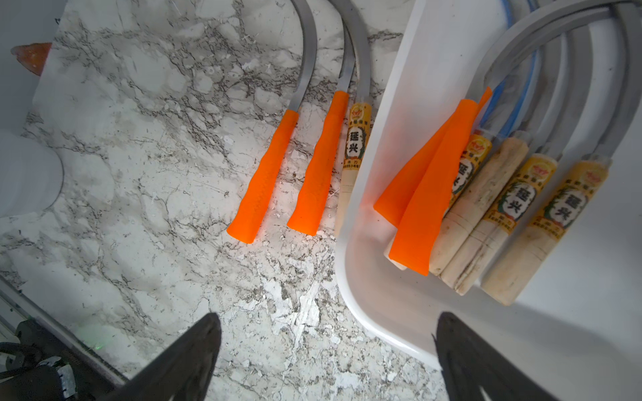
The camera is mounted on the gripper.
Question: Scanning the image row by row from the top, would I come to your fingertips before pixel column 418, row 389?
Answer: Yes.

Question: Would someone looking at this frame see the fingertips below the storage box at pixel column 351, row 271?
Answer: Yes.

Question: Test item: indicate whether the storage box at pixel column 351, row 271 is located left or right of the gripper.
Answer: Hmm, right.

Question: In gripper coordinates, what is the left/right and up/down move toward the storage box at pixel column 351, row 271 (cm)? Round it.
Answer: Move the gripper 2 cm to the right and 3 cm down.

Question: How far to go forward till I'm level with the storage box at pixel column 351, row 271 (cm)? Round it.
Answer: 7 cm.

